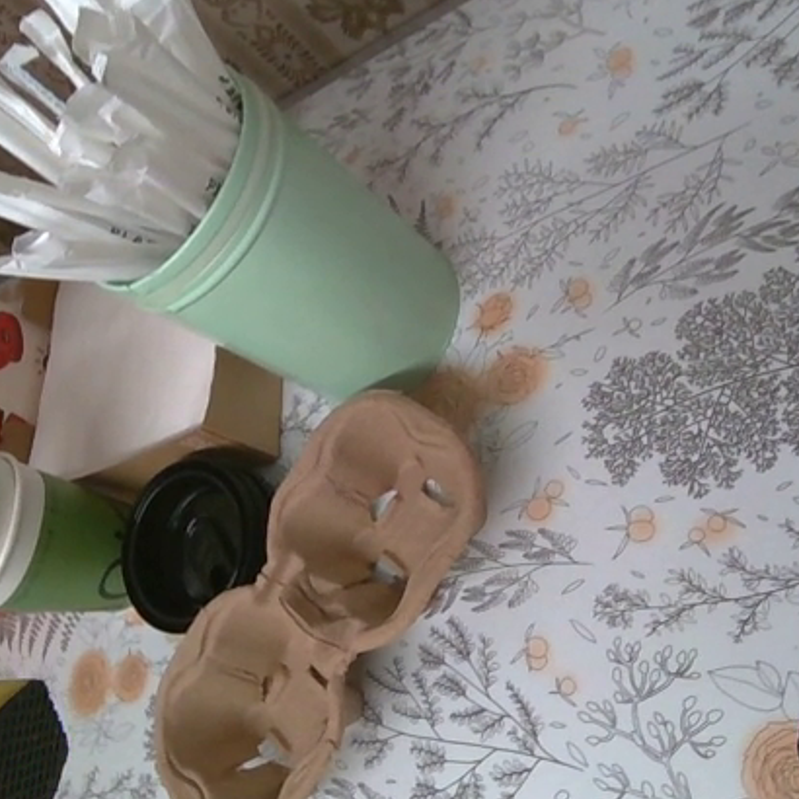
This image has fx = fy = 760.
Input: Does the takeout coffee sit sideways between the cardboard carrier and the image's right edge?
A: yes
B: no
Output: B
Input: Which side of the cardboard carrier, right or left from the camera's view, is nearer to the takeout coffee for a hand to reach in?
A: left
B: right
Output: A
